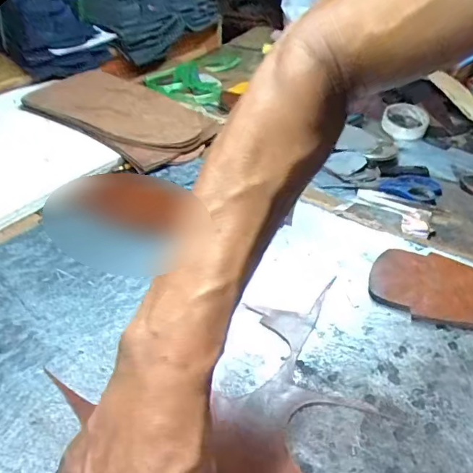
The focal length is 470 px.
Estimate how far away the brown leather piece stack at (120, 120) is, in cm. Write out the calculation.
Edge pixels: (22, 98), (219, 125)
Real size ~ 33.7 cm
Size in the image = sqrt((219 - 22)**2 + (125 - 98)**2) = 199 px
Distance = focal length * real size / size in the image = 470 * 33.7 / 199 = 79.6 cm
